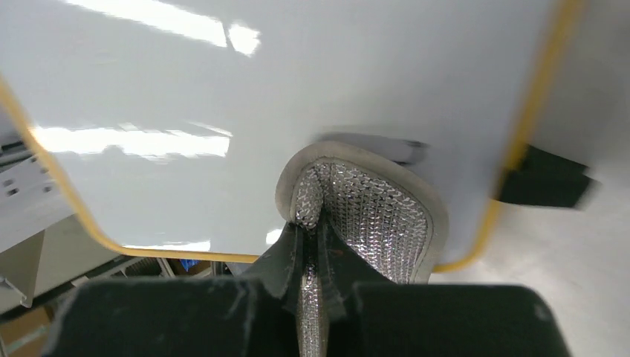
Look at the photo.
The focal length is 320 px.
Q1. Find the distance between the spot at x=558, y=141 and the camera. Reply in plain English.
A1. The camera sees the spot at x=558, y=141 at a depth of 132 mm.

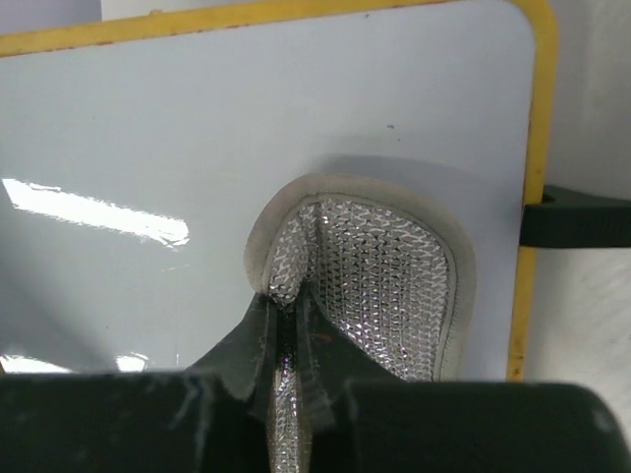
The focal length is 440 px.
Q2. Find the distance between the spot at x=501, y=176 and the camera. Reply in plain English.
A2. The camera sees the spot at x=501, y=176 at a depth of 152 mm.

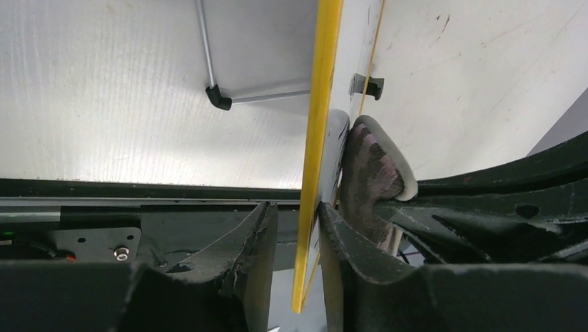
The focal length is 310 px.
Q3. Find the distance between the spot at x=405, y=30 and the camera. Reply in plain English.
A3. The camera sees the spot at x=405, y=30 at a depth of 306 mm.

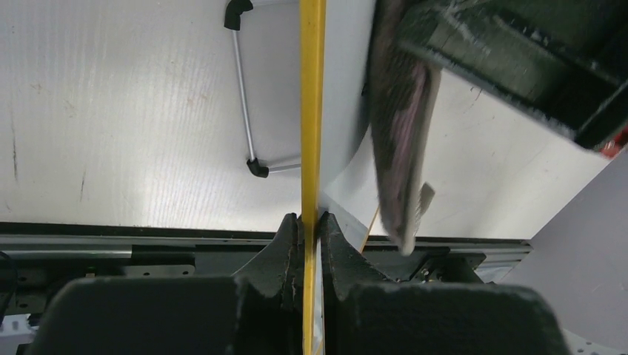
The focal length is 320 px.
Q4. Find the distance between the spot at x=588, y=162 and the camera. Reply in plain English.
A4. The camera sees the spot at x=588, y=162 at a depth of 582 mm.

